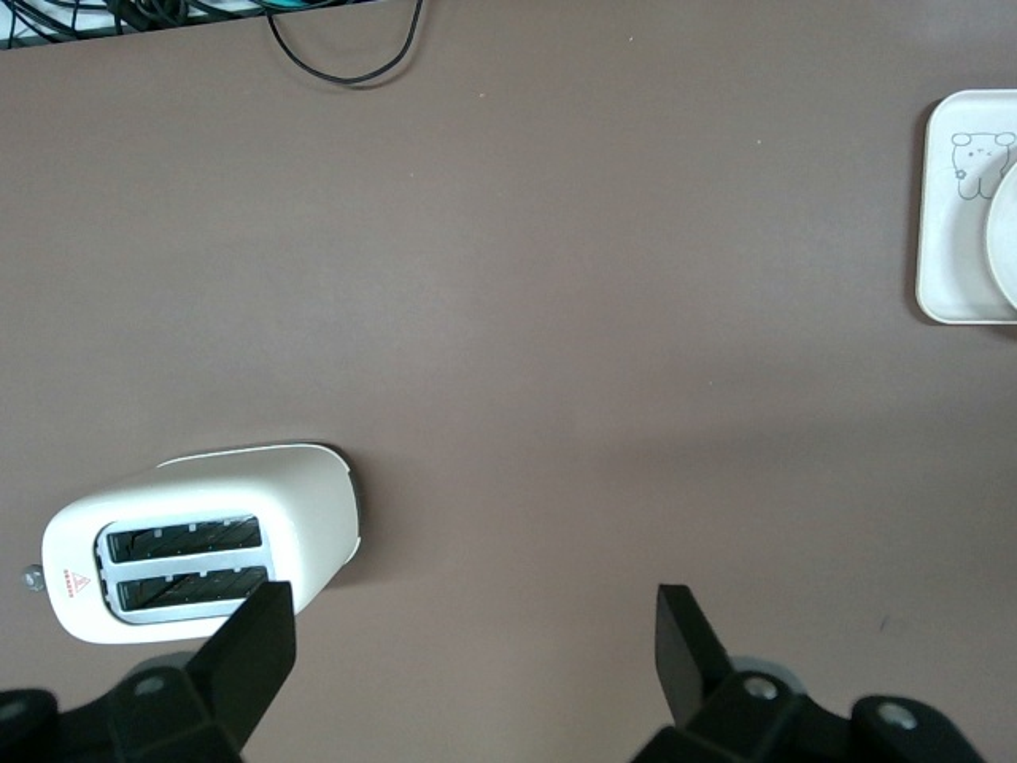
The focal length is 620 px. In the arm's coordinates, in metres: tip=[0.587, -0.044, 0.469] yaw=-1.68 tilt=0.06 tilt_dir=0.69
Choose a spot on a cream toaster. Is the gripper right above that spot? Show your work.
Cream toaster: pixel (193, 541)
Going straight down, the gripper lands at: (522, 426)
Offset right in the image ≈ -0.281 m
Offset up in the image ≈ -0.080 m
Image right, in the arm's axes = (cos(yaw), sin(yaw)) = (cos(-1.68), sin(-1.68)) = (-0.109, -0.994)
Image up, in the arm's axes = (-sin(yaw), cos(yaw)) = (0.994, -0.109)
Move = offset right × image right + offset up × image up = -0.281 × (-0.109, -0.994) + (-0.080) × (0.994, -0.109) = (-0.049, 0.288) m
Target = tip + move = (0.587, -0.044) + (-0.049, 0.288) = (0.538, 0.244) m
Distance to move = √((-0.049)² + 0.288²) = 0.292 m
Lined up (within 0.02 m)? 0.292 ≥ 0.02, so no
